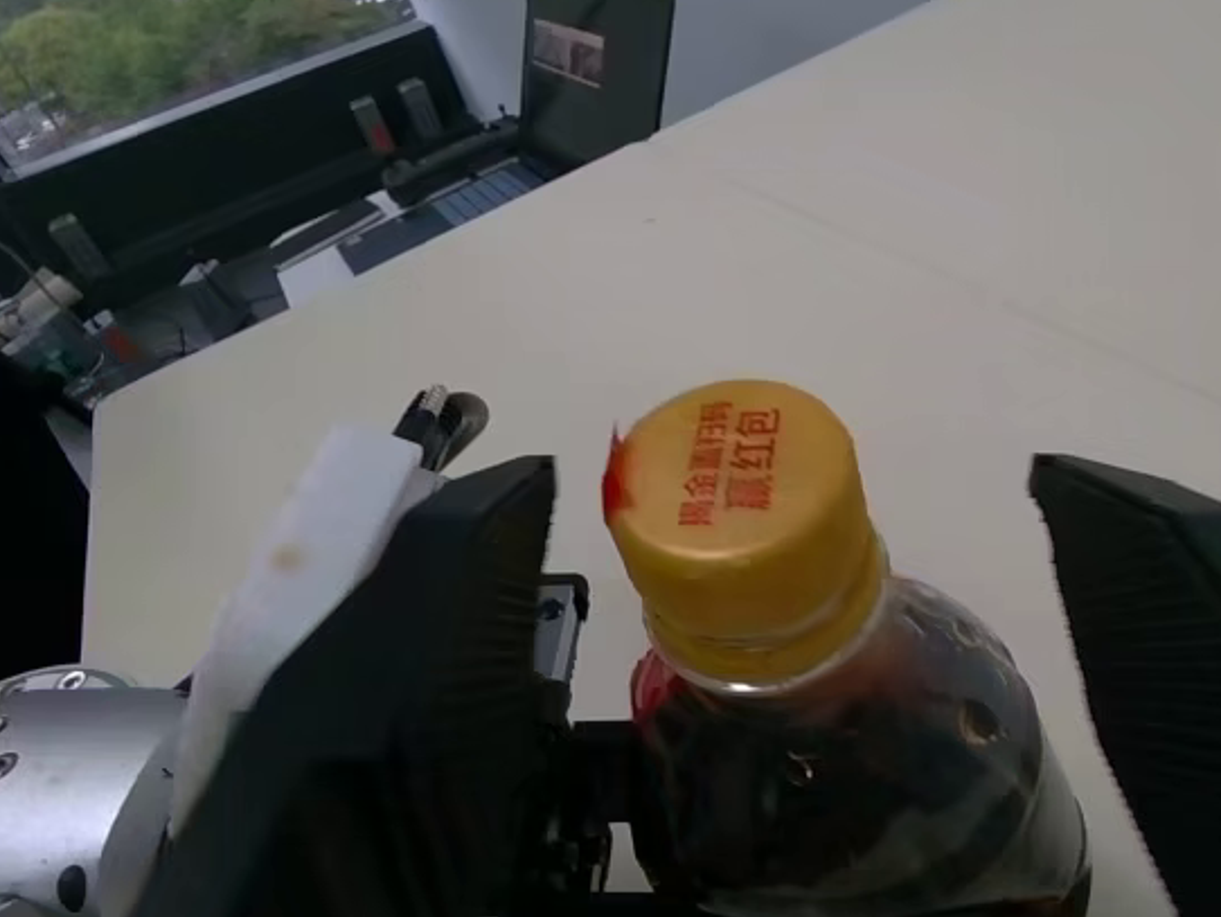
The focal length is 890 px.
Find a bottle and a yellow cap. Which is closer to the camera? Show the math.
Bottle: pixel (852, 769), depth ~ 10.8 cm
Yellow cap: pixel (737, 512), depth ~ 8.7 cm
Compare the depths: 8.7 < 10.8
Closer: yellow cap
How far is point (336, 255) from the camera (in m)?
0.973
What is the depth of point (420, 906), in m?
0.066
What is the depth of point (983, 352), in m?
0.371
